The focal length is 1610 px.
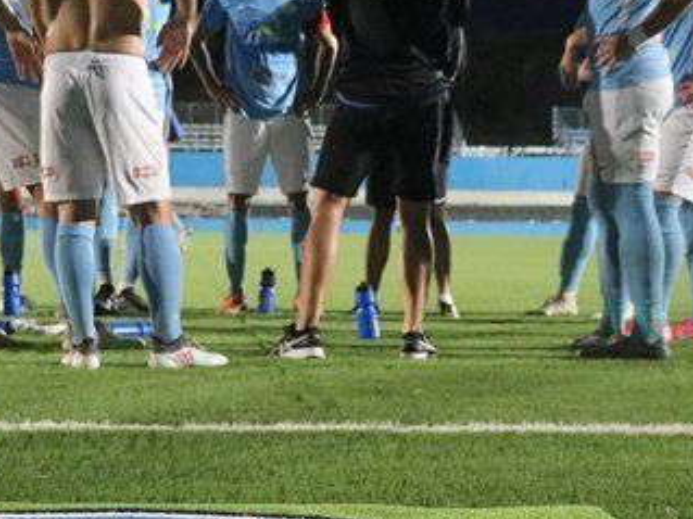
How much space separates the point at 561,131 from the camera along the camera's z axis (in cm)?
4183

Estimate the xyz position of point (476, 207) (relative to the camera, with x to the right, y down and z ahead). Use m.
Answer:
(2.62, -1.05, 33.00)

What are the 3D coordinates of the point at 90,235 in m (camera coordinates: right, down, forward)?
(-1.08, -0.10, 6.75)

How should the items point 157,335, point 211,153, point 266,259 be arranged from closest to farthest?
point 157,335, point 266,259, point 211,153

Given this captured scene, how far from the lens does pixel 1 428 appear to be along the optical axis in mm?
4967

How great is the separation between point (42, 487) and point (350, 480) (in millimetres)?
804

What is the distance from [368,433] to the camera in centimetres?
507

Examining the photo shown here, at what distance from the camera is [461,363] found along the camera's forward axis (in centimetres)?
735

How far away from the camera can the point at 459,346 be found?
8317 mm

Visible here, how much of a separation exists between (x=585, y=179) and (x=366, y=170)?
2.51m

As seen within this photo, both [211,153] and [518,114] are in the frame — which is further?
[518,114]

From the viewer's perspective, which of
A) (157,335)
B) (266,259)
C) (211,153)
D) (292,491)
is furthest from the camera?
(211,153)

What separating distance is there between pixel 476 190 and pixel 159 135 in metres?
27.6

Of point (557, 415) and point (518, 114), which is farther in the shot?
point (518, 114)

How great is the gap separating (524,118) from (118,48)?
2193 inches

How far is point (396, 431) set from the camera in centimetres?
512

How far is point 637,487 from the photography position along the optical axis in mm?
4176

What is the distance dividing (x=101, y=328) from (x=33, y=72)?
198 cm

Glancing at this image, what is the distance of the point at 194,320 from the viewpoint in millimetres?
9974

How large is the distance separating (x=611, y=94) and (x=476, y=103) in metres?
57.2

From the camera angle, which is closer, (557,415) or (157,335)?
(557,415)

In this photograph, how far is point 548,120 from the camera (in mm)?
60860

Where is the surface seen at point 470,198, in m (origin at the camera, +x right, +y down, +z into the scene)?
(2.53, -1.25, 33.50)
